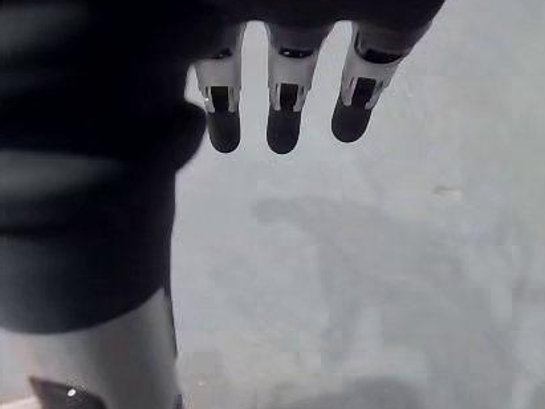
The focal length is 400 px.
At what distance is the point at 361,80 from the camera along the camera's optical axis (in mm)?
136

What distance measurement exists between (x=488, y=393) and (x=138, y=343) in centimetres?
34.8

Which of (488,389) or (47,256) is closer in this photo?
(47,256)

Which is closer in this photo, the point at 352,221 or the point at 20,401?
the point at 20,401

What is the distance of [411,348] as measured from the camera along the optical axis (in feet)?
0.957

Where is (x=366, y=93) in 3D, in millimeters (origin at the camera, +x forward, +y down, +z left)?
(143, -37, -32)

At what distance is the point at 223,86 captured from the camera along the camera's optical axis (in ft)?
0.454

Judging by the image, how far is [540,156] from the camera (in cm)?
37.1

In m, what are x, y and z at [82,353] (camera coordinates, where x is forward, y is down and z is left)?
(0.057, 0.023, 0.029)

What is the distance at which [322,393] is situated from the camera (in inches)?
10.11

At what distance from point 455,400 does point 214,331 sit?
20.5 cm

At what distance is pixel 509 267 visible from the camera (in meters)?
0.343

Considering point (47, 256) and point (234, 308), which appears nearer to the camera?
point (47, 256)

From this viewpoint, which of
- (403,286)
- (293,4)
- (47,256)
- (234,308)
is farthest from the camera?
(403,286)

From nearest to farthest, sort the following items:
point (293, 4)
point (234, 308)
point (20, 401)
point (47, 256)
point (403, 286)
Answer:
point (47, 256), point (293, 4), point (20, 401), point (234, 308), point (403, 286)

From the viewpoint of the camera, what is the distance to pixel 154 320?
0.065 metres

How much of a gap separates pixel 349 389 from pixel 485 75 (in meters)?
0.272

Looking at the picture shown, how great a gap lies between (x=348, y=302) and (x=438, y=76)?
188 mm

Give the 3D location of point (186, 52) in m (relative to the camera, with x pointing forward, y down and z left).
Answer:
(0.054, -0.020, 0.011)

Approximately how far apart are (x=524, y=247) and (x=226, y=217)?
0.266 metres

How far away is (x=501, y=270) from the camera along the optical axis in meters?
0.338

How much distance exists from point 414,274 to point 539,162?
0.168 metres

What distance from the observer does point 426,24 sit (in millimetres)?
98
